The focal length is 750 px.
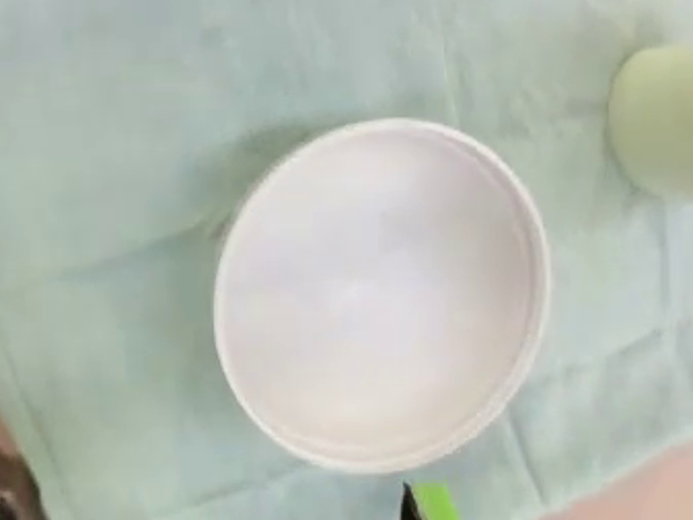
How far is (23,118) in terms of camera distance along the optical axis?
0.748 ft

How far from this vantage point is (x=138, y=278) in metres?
0.25

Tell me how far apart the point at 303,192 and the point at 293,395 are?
0.231ft

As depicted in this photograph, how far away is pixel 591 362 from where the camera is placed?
0.33 meters

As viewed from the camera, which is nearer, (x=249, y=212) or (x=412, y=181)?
(x=249, y=212)

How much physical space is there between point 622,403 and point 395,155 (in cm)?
16.8

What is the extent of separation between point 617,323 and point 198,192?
0.653 ft

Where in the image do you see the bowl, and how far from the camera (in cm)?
(383,296), 28.3 cm

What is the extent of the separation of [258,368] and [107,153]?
0.292ft

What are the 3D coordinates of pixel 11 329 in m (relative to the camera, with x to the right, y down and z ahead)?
(-0.115, 0.023, 0.238)

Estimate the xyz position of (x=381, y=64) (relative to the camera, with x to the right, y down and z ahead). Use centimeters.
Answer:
(1.4, -7.2, 27.1)

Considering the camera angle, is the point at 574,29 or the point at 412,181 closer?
the point at 412,181

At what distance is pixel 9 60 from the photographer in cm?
22.0

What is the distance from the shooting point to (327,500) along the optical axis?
0.935 feet

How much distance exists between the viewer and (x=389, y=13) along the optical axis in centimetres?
26.8

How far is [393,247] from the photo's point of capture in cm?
28.0

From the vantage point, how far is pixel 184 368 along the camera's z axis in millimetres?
265

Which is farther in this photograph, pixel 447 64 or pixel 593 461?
pixel 593 461
